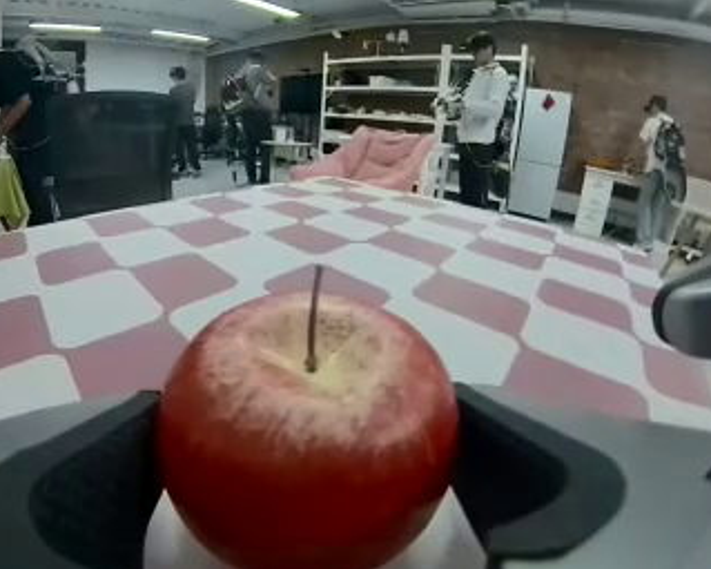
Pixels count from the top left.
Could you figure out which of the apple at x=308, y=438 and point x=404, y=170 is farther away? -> Point x=404, y=170.
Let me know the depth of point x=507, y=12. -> 3.26 metres.
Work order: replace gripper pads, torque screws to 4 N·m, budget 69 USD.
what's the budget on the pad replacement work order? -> The budget is 69 USD.
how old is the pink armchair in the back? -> Can't tell its age from a photo.
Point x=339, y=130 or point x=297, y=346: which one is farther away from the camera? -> Point x=339, y=130.
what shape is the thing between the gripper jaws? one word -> Round
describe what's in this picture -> A gripper is around a red apple over a pink and white checkered surface, with people, a pink armchair and white shelves in the room behind.
